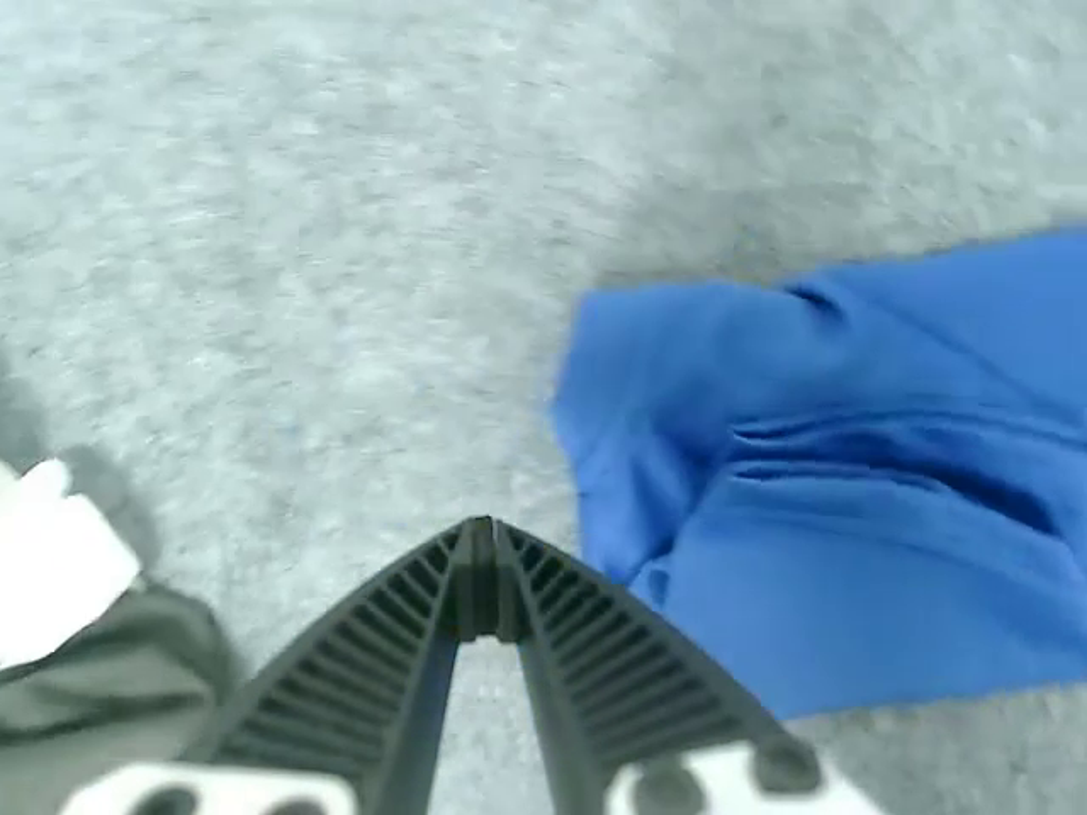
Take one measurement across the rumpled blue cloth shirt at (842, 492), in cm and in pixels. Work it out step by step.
Real span ~ 12.1 cm
Edge pixels: (813, 272), (870, 703)
Span in the image = sqrt((870 - 813)**2 + (703 - 272)**2) = 435 px
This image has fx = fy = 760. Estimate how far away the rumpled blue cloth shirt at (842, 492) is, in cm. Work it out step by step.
Distance from the camera = focal length * real span / span in the image = 760 * 12.1 / 435 = 21.1 cm
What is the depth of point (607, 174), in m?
0.242
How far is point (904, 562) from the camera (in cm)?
20.8
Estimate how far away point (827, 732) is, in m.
0.224
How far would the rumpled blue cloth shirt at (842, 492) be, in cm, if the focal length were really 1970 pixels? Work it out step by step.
Distance from the camera = focal length * real span / span in the image = 1970 * 12.1 / 435 = 54.8 cm
